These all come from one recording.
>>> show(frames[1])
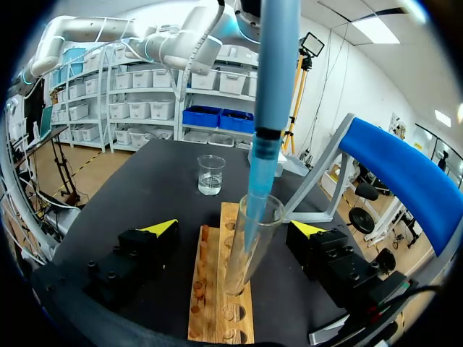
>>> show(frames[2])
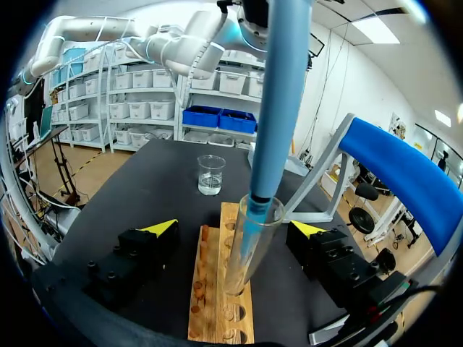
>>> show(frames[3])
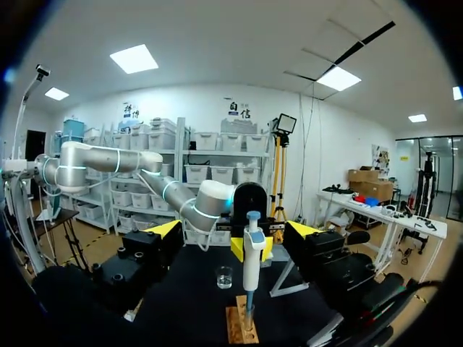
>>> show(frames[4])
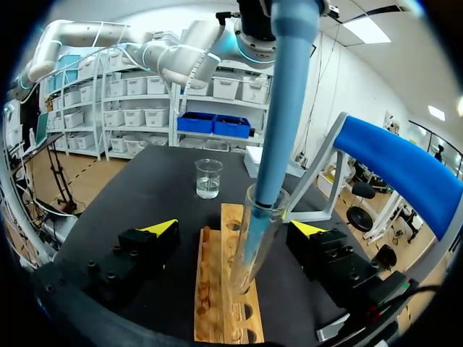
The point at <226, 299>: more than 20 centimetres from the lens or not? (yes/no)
No
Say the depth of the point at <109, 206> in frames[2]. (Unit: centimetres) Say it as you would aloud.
Twenty-six centimetres
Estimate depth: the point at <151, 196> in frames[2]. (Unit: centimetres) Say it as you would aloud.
Thirty-three centimetres
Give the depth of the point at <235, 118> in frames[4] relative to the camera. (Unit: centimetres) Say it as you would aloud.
Two hundred eleven centimetres
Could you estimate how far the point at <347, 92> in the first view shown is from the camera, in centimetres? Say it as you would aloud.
One hundred ninety-three centimetres
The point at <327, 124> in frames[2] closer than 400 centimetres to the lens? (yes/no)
Yes
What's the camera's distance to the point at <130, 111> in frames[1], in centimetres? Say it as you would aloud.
One hundred sixty-nine centimetres
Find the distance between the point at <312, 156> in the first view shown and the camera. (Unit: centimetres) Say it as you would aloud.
Two hundred fifty-three centimetres
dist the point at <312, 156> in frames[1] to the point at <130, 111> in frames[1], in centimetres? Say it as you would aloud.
Three hundred nine centimetres
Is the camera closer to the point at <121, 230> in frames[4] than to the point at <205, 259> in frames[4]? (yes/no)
No
